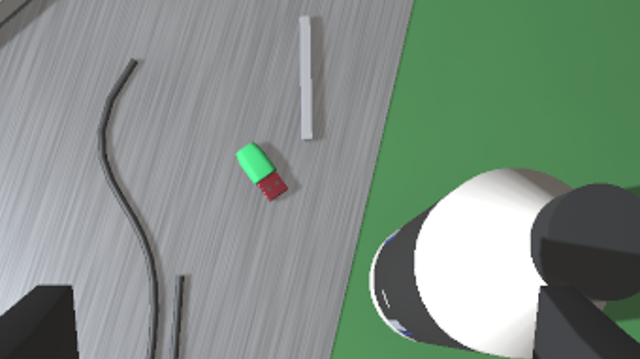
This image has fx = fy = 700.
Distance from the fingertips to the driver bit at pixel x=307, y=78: 28.7 cm.
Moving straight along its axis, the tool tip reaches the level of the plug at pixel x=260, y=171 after 25.9 cm.
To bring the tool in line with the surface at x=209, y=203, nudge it left.
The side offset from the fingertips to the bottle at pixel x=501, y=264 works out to 5.6 cm right.
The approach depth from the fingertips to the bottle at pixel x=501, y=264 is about 8.7 cm.
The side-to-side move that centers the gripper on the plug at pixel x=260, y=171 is 2.7 cm left.
